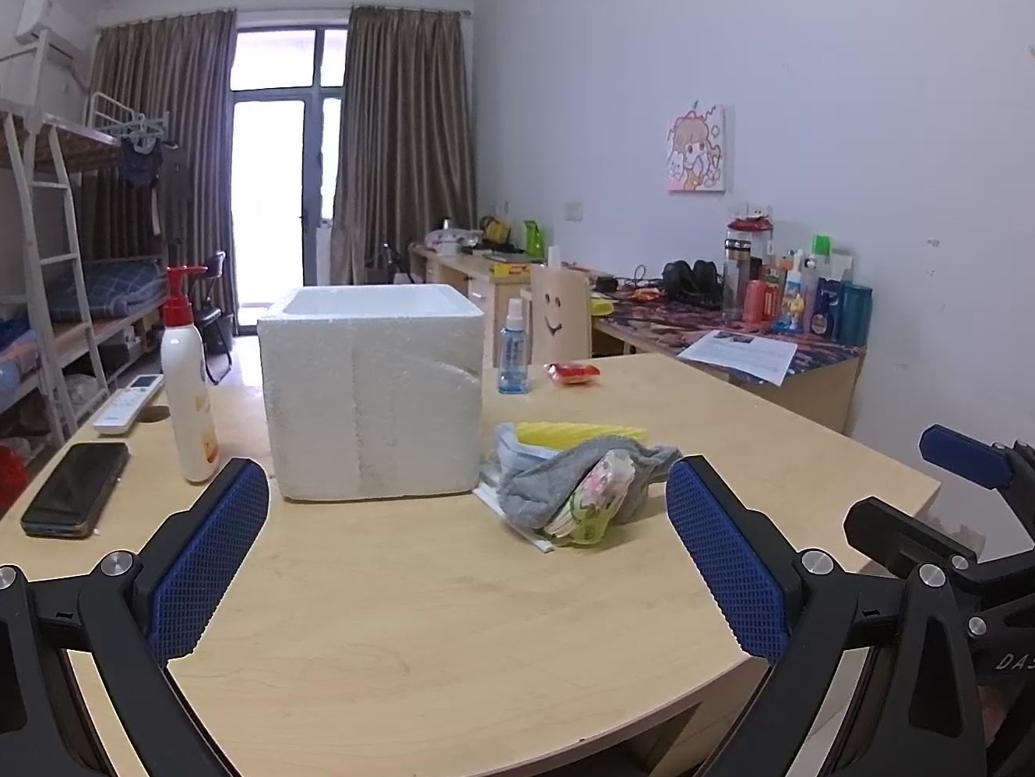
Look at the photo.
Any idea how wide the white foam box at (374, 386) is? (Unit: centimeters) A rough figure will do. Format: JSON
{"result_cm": 17}
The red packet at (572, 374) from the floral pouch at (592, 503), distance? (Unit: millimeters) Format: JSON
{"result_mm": 375}
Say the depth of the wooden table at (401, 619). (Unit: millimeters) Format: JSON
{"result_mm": 255}
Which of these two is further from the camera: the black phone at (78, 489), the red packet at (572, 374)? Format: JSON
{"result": "red packet"}
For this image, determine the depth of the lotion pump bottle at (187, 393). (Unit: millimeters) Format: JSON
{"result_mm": 368}
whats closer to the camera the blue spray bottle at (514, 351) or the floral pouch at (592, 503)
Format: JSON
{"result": "floral pouch"}
